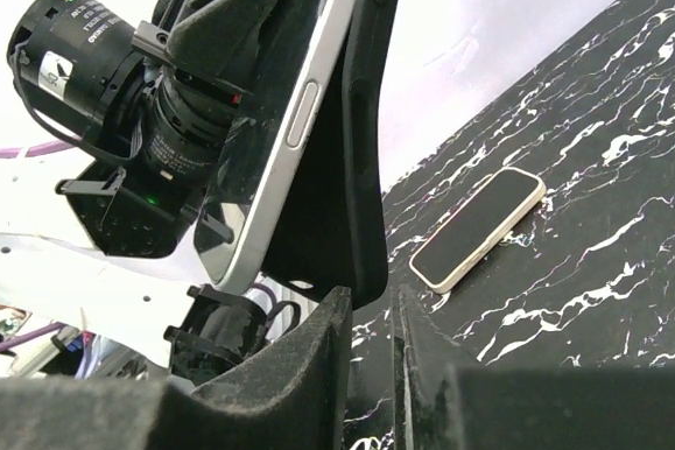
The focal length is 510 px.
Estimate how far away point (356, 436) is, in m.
0.433
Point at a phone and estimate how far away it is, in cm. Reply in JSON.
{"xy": [510, 195], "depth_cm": 50.9}
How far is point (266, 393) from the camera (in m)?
0.070
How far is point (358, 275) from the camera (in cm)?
15.0
